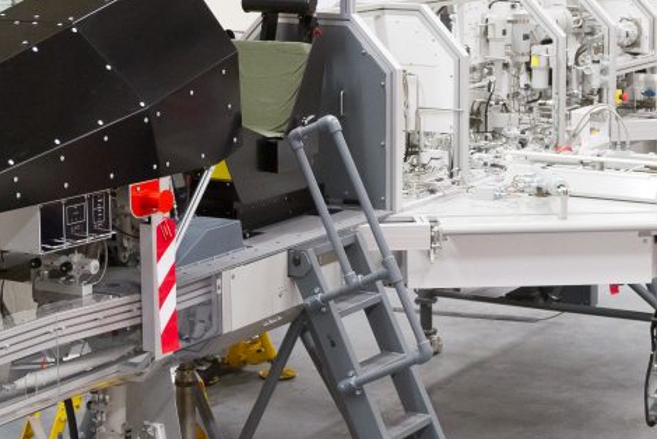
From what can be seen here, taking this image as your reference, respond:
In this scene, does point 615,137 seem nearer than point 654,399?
No

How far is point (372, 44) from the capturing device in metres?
5.72

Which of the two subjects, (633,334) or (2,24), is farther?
(633,334)

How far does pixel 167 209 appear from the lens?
180 inches

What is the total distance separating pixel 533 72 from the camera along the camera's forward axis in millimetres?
7076

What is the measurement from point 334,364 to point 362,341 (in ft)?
9.03

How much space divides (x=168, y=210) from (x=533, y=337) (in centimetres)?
393

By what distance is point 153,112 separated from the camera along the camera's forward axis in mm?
4523

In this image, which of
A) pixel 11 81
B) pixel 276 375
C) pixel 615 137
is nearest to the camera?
pixel 11 81

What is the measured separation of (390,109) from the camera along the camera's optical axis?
225 inches

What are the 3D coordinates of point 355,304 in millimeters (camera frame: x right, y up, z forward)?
(92, -283, 5284)

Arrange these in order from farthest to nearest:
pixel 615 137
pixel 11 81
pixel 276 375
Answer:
pixel 615 137
pixel 276 375
pixel 11 81

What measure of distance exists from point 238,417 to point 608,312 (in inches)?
67.8

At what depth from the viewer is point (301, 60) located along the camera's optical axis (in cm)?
557

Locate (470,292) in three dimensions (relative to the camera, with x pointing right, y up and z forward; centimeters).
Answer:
(72, -37, 796)

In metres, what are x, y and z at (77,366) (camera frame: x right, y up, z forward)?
(-0.71, -0.42, 4.52)

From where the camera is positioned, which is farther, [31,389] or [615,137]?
[615,137]

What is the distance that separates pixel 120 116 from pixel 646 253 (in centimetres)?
217

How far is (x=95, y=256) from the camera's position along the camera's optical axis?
15.6ft

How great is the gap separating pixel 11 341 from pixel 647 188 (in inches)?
107

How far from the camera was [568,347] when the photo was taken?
796 centimetres

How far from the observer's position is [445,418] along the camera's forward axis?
6.96 m

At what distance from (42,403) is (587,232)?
216 cm
